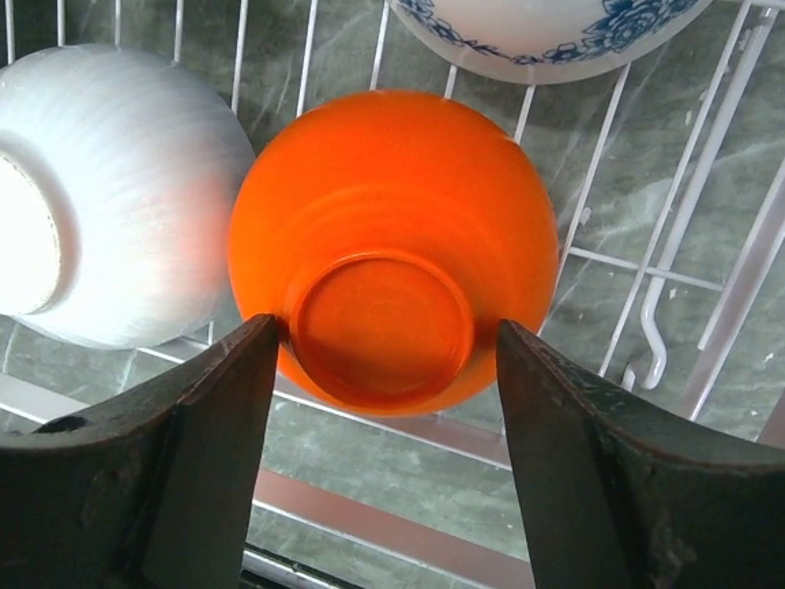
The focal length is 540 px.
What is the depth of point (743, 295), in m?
0.21
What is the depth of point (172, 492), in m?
0.08
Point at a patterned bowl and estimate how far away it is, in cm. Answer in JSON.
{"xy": [518, 8], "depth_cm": 13.0}
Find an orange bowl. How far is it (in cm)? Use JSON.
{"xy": [393, 221], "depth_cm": 13.7}
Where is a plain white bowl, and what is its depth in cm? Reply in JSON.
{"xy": [105, 162], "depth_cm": 16.1}
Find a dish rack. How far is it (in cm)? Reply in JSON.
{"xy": [479, 565], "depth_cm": 16.0}
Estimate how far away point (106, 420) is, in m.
0.07
